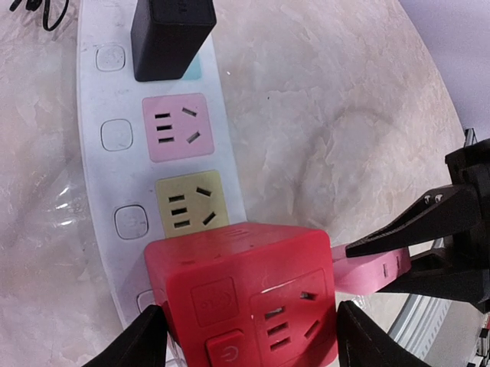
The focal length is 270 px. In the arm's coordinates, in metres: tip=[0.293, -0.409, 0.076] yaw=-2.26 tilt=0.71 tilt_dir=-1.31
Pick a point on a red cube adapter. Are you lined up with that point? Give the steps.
Red cube adapter: at (243, 290)
Where the gripper would land if lowered vertically: (249, 317)
Error right in the image ~ -0.012 m
Error up in the image ~ 0.017 m
Image right, in the arm's axes = (cos(yaw), sin(yaw)) = (cos(-2.26), sin(-2.26)) = (-0.636, -0.772)
Image up, in the arm's axes = (-sin(yaw), cos(yaw)) = (0.772, -0.636)
Move = error right * image right + error up * image up = -0.012 * (-0.636, -0.772) + 0.017 * (0.772, -0.636) = (0.021, -0.002) m
Target = tip + move = (0.293, -0.409) + (0.021, -0.002) = (0.314, -0.411) m
Distance to move = sqrt(0.021**2 + (-0.002)**2) = 0.021 m
Lined up (within 0.02 m)? 0.021 >= 0.02, so no
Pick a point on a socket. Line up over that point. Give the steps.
Socket: at (178, 126)
Where the gripper would land if lowered vertically: (249, 317)
Error right in the image ~ -0.012 m
Error up in the image ~ 0.093 m
Image right, in the arm's axes = (cos(yaw), sin(yaw)) = (cos(-2.26), sin(-2.26)) = (-0.636, -0.772)
Image up, in the arm's axes = (-sin(yaw), cos(yaw)) = (0.772, -0.636)
Move = error right * image right + error up * image up = -0.012 * (-0.636, -0.772) + 0.093 * (0.772, -0.636) = (0.079, -0.050) m
Target = tip + move = (0.293, -0.409) + (0.079, -0.050) = (0.372, -0.459) m
Distance to move = sqrt(0.079**2 + (-0.050)**2) = 0.093 m
Lined up before the move (within 0.02 m)? 0.093 >= 0.02, so no
